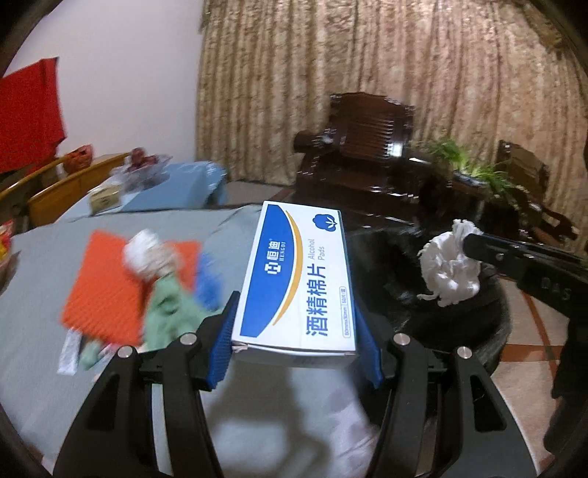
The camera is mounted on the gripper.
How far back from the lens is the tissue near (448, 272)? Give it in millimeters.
153 millimeters

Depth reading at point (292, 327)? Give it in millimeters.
91 millimeters

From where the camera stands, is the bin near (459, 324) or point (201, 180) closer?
The bin near (459, 324)

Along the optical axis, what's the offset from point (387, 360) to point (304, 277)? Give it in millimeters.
43 millimeters

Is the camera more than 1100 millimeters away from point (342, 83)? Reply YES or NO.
YES

